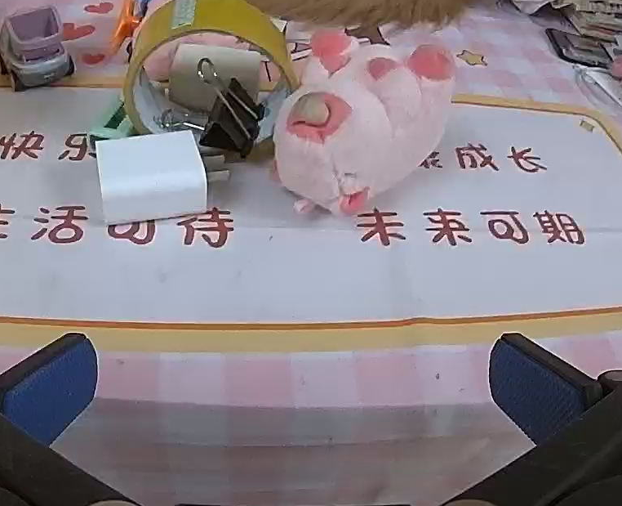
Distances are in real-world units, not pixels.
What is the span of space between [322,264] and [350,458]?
0.092 m

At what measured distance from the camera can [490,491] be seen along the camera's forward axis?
2.53 inches

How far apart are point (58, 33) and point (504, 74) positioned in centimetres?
33.8

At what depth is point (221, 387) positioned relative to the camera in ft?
0.767

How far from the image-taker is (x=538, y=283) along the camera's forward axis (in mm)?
299

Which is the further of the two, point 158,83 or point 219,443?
point 158,83

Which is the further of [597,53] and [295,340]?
[597,53]

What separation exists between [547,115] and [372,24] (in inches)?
6.60

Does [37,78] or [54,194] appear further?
[37,78]

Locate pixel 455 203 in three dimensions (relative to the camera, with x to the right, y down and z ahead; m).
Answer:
(0.080, -0.026, 0.333)

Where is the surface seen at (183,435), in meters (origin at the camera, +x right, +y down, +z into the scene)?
(-0.050, 0.073, 0.233)

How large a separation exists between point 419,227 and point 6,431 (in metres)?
0.264

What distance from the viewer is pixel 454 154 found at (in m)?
0.368

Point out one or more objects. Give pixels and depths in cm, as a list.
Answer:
- black binder clip (229, 118): 32.1 cm

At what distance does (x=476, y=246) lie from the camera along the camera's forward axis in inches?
12.24

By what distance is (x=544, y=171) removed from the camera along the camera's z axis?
37.1 centimetres

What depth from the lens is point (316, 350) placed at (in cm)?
25.3

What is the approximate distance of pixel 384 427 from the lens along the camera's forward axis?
242 millimetres
